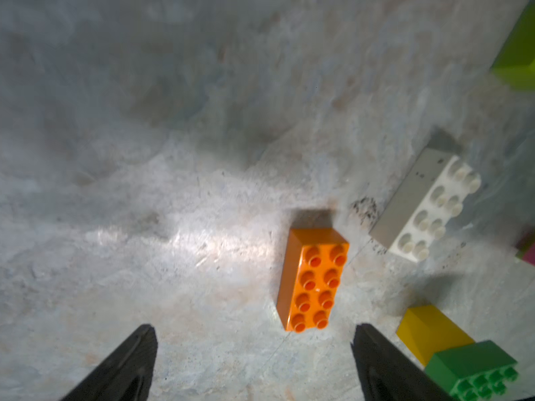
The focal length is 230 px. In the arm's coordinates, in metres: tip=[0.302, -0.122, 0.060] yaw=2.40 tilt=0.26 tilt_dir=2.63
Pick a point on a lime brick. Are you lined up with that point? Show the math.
Lime brick: at (473, 369)
Spot straight below the gripper: (234, 258)
Offset right in the image ≈ 0.162 m
Offset up in the image ≈ -0.084 m
Image right, in the arm's axes = (cos(yaw), sin(yaw)) = (cos(2.40), sin(2.40)) = (-0.737, 0.675)
Image up, in the arm's axes = (-sin(yaw), cos(yaw)) = (-0.675, -0.737)
Move = offset right × image right + offset up × image up = 0.162 × (-0.737, 0.675) + (-0.084) × (-0.675, -0.737) = (-0.063, 0.171) m
Target = tip + move = (0.302, -0.122) + (-0.063, 0.171) = (0.239, 0.049) m
Distance to move = √((-0.063)² + 0.171²) = 0.182 m
Lined up (within 0.02 m)? 0.182 ≥ 0.02, so no
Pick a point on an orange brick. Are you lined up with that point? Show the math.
Orange brick: at (317, 248)
Spot straight below the gripper: (234, 258)
Offset right in the image ≈ 0.046 m
Offset up in the image ≈ 0.011 m
Image right, in the arm's axes = (cos(yaw), sin(yaw)) = (cos(2.40), sin(2.40)) = (-0.737, 0.675)
Image up, in the arm's axes = (-sin(yaw), cos(yaw)) = (-0.675, -0.737)
Move = offset right × image right + offset up × image up = 0.046 × (-0.737, 0.675) + 0.011 × (-0.675, -0.737) = (-0.041, 0.023) m
Target = tip + move = (0.302, -0.122) + (-0.041, 0.023) = (0.261, -0.099) m
Distance to move = √((-0.041)² + 0.023²) = 0.047 m
Lined up (within 0.02 m)? 0.047 ≥ 0.02, so no
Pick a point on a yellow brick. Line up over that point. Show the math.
Yellow brick: at (429, 333)
Spot straight below the gripper: (234, 258)
Offset right in the image ≈ 0.156 m
Offset up in the image ≈ -0.083 m
Image right, in the arm's axes = (cos(yaw), sin(yaw)) = (cos(2.40), sin(2.40)) = (-0.737, 0.675)
Image up, in the arm's axes = (-sin(yaw), cos(yaw)) = (-0.675, -0.737)
Move = offset right × image right + offset up × image up = 0.156 × (-0.737, 0.675) + (-0.083) × (-0.675, -0.737) = (-0.059, 0.166) m
Target = tip + move = (0.302, -0.122) + (-0.059, 0.166) = (0.243, 0.044) m
Distance to move = √((-0.059)² + 0.166²) = 0.176 m
Lined up already (within 0.02 m)? 0.176 ≥ 0.02, so no
